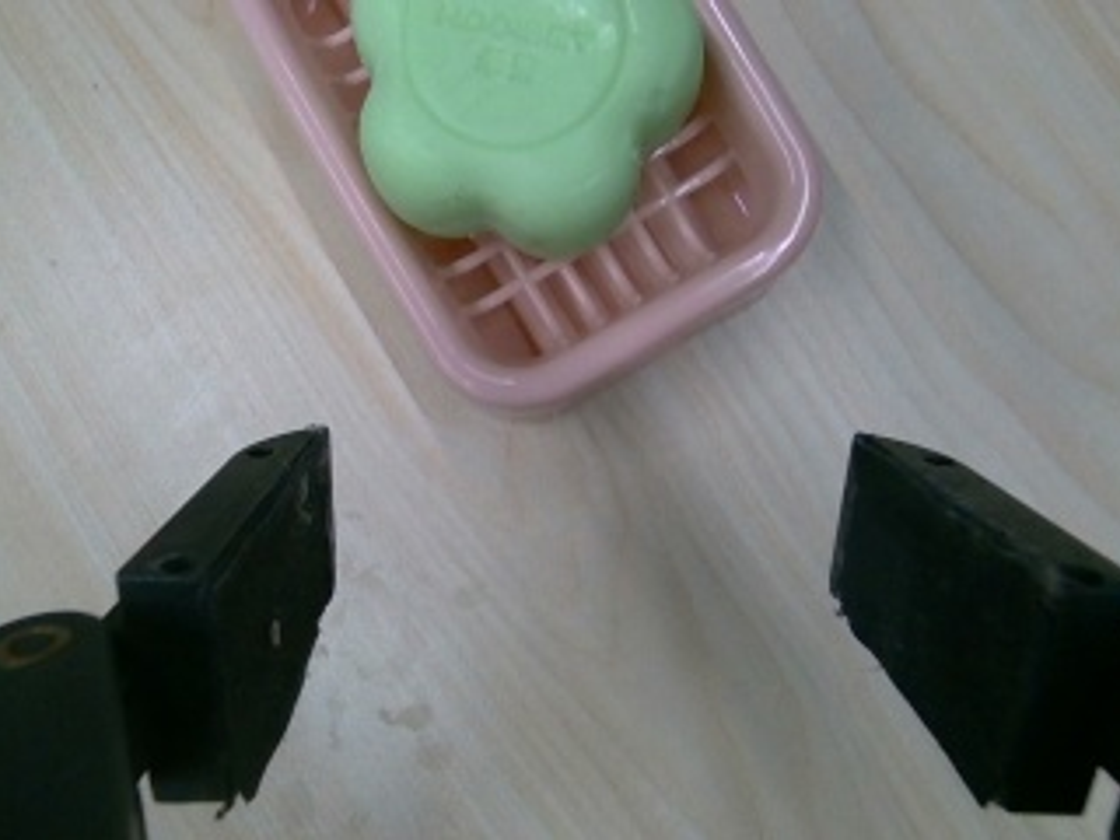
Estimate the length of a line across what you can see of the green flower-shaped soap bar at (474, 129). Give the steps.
Real size ~ 5.7 cm
Edge pixels: (362, 129), (677, 129)
Apparent size = 677 - 362 = 315 px
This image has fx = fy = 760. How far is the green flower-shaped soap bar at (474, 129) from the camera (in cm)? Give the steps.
Depth = focal length * real size / apparent size = 760 * 5.7 / 315 = 13.8 cm
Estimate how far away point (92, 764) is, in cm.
4.7
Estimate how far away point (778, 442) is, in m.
0.174
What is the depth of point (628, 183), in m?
0.133
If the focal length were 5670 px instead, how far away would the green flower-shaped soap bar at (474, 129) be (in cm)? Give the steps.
Depth = focal length * real size / apparent size = 5670 * 5.7 / 315 = 102.6 cm
